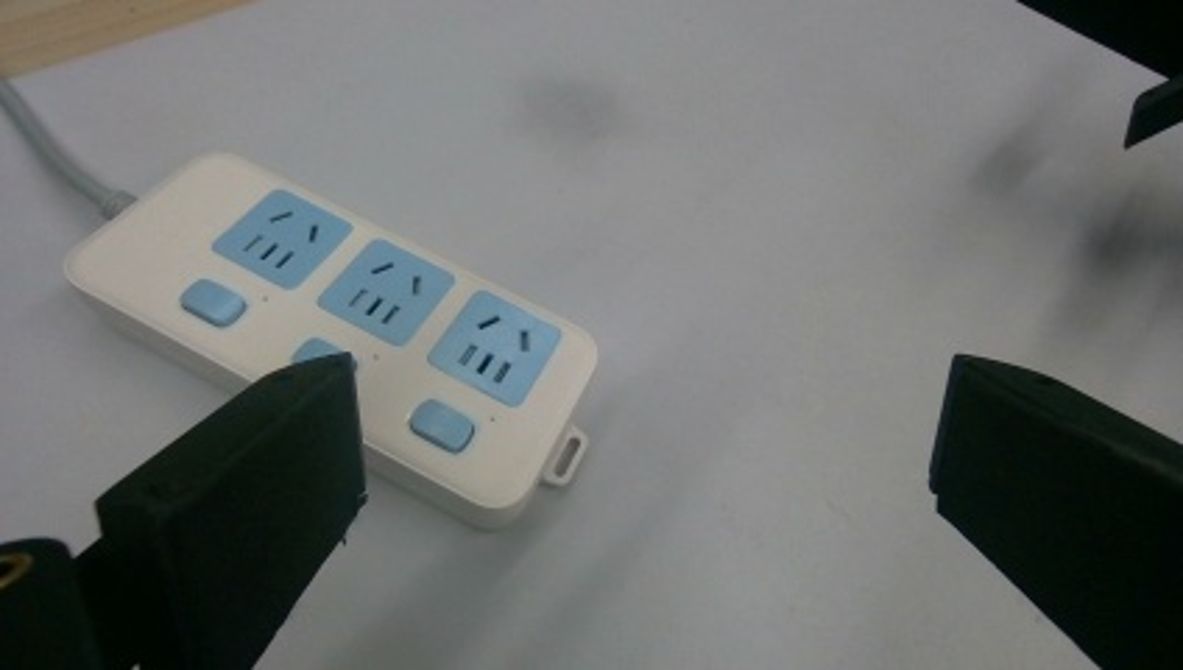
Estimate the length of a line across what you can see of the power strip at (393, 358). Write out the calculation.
Actual span ≈ 17.7 cm
Endpoints: (113, 218), (584, 454)
Apparent span = √((584 - 113)² + (454 - 218)²) = 527 px
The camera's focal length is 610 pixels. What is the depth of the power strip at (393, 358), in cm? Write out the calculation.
Depth = focal length · actual span / apparent span = 610 · 17.7 / 527 = 20.5 cm
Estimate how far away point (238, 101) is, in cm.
27.4
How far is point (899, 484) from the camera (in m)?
0.235
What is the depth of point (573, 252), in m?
0.264
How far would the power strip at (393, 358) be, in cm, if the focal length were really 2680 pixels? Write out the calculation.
Depth = focal length · actual span / apparent span = 2680 · 17.7 / 527 = 90.0 cm
